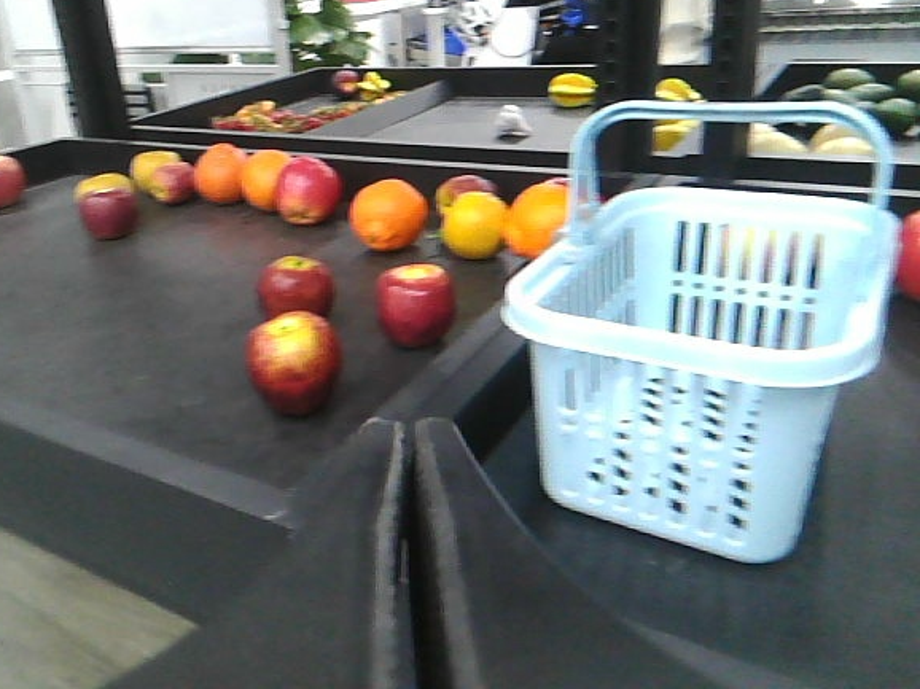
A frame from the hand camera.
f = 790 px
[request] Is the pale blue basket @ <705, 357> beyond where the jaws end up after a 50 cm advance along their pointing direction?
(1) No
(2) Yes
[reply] 1
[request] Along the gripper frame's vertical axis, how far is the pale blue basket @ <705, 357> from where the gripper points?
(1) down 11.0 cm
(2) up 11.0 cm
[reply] 1
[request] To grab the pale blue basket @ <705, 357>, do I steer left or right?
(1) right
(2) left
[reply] 1
